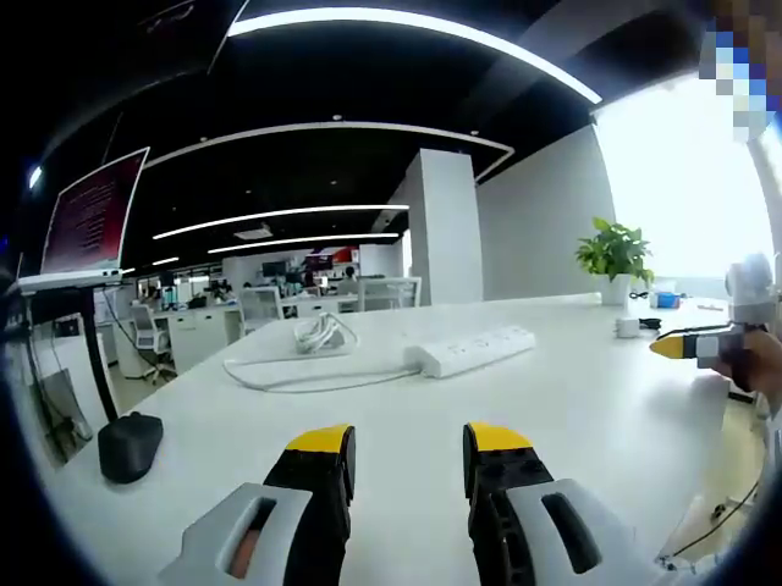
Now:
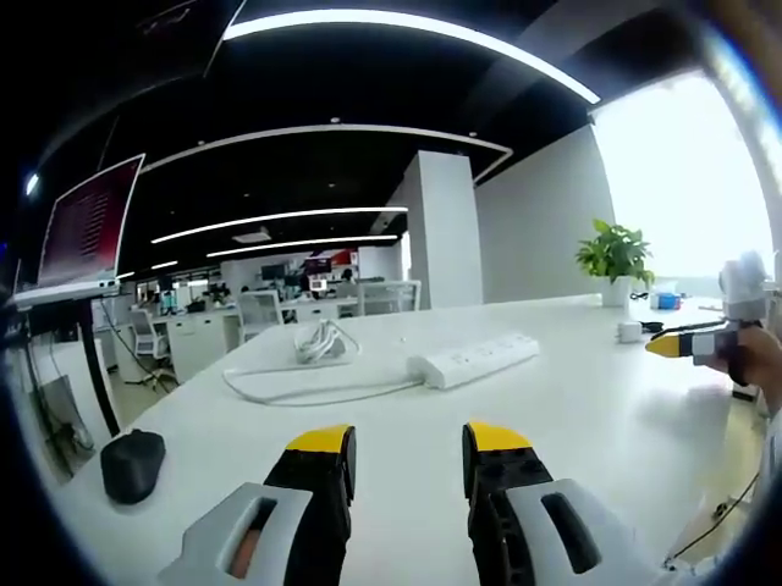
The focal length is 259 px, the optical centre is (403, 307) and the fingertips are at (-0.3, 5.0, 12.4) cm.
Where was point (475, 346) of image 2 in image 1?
[472, 337]
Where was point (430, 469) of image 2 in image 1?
[426, 455]
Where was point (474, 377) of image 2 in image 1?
[471, 367]
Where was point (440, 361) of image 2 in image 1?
[437, 351]
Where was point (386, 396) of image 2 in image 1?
[384, 383]
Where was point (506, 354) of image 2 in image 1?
[502, 346]
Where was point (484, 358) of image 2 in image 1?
[480, 349]
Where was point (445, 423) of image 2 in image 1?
[443, 412]
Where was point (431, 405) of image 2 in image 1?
[429, 394]
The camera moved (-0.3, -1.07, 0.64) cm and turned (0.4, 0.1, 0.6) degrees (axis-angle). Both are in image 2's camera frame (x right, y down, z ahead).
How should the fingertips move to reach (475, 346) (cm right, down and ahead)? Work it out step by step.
In image 1: (472, 337)
Lens distortion: small
Without the rotation = (472, 337) rotated by (-0.4, -0.1, -0.6) degrees = (472, 338)
Parallax in y = 338 - 346 = -8 px, too small to triangulate
Depth by eye ≈ 35.5 cm
Right of the camera ≈ 10.3 cm
Down from the camera ≈ 5.5 cm
From the fingertips = (right, down, depth) - fingertips = (10.3, 5.5, 35.5) - (-0.3, 5.0, 12.4) = (10.6, 0.5, 23.1) cm
Between the fingers? no
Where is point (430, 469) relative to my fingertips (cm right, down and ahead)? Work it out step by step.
In image 1: (426, 455)
Lens distortion: too large to triangulate
Depth by eye ≈ 16.1 cm
Right of the camera ≈ 2.0 cm
Down from the camera ≈ 11.7 cm
From the fingertips = (right, down, depth) - fingertips = (2.0, 11.7, 16.1) - (-0.3, 5.0, 12.4) = (2.3, 6.7, 3.7) cm
Between the fingers? no
